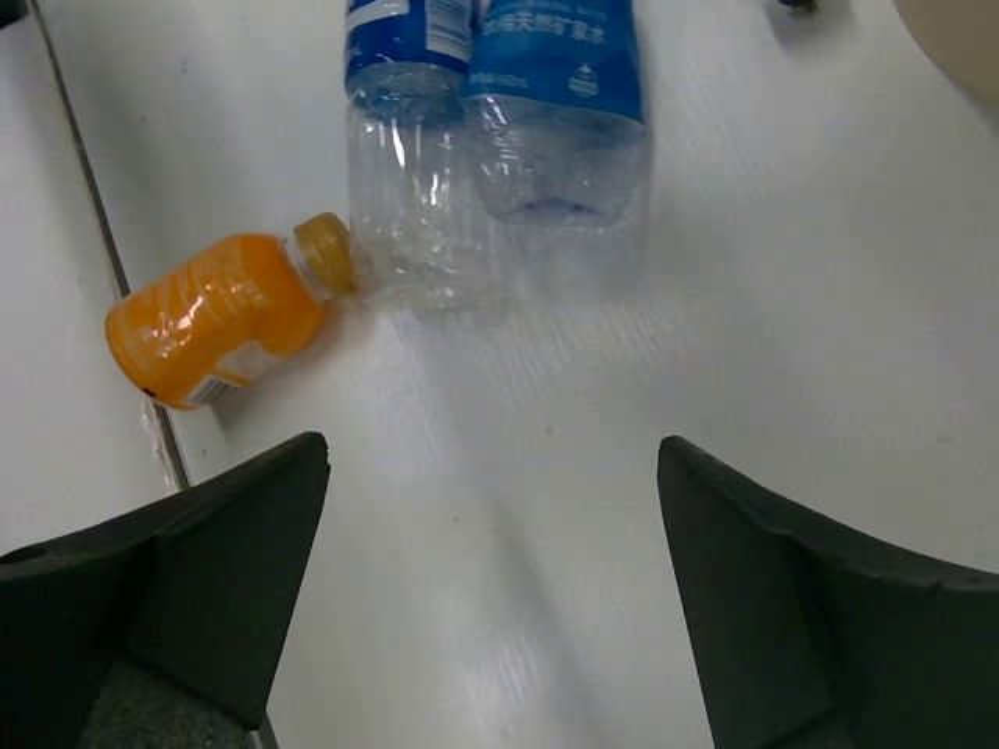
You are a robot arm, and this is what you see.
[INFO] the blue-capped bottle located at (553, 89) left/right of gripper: right
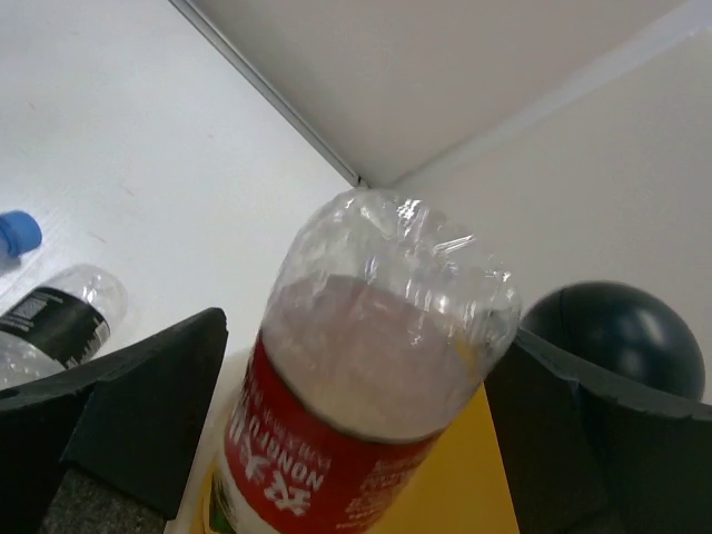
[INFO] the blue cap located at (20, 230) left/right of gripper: left
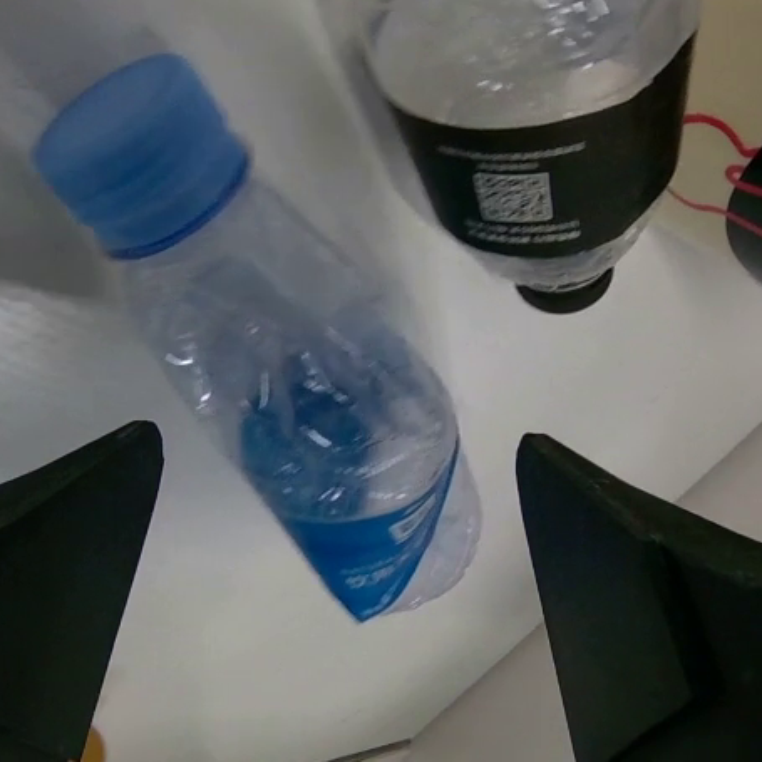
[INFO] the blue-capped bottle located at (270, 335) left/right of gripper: left
